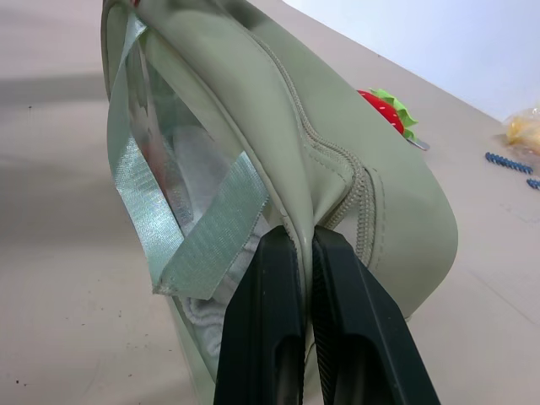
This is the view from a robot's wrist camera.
Which is closest to the camera between the point at (369, 148) and the point at (251, 32)?
Answer: The point at (369, 148), by the look of it.
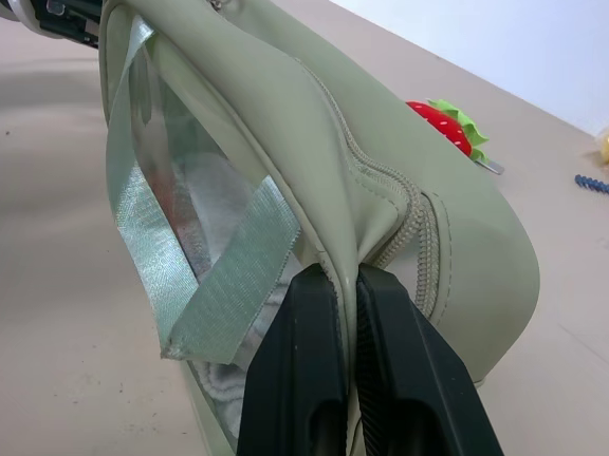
Which is closest to the camera between the point at (493, 51) and the point at (203, 105)?
Answer: The point at (203, 105), by the look of it.
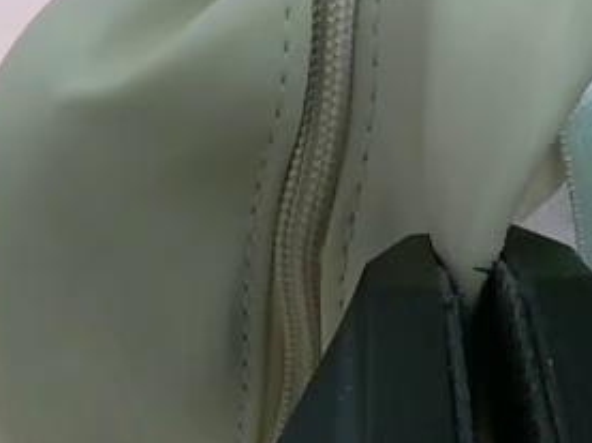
Which is closest to the camera between the point at (172, 33) and the point at (387, 294)?
Answer: The point at (387, 294), by the look of it.
